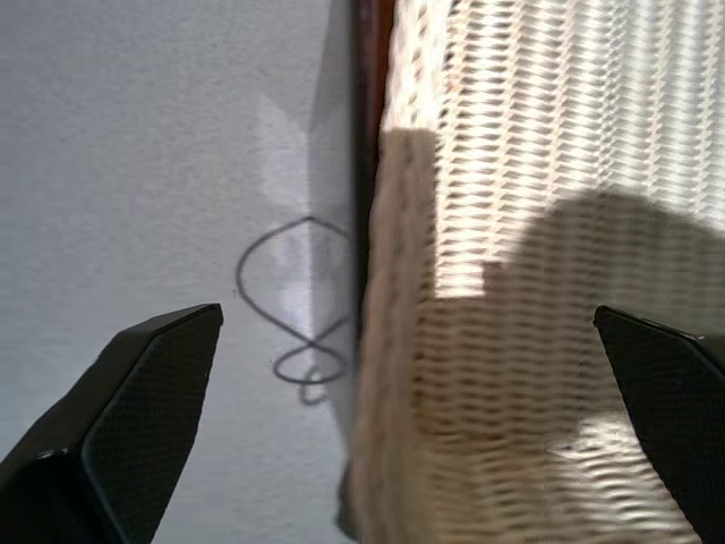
Quick one: point <246, 223> or point <469, 356>, which is farther out from the camera?
Point <246, 223> is further.
What's the depth of point <377, 241> in this frame? Use millimetres.
Maybe 139 mm.
Distance, point <607, 427> to point <290, 460>? Use millimetres.
approx 431 mm
Compare the depth of point <262, 389> and point <437, 263>; which is closer to the camera?
The closer one is point <437, 263>.
Figure out whether point <290, 460> or point <607, 427> is nearer the camera.
Should be point <607, 427>.
Find the distance between point <377, 241> and point <437, 263>. Use millimetres.
Somewhere around 60 mm.
If you measured straight from point <246, 223> to point <262, 389> with a ruler, what would you get? Use millimetres.
Just about 205 mm.
